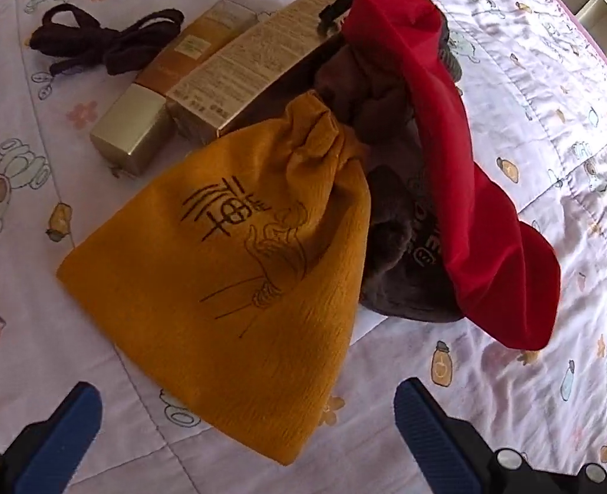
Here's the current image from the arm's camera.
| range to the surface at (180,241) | 14.0 centimetres. |
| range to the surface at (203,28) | 17.0 centimetres. |
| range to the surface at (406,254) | 18.0 centimetres. |
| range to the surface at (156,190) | 14.0 centimetres. |
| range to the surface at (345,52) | 16.4 centimetres. |
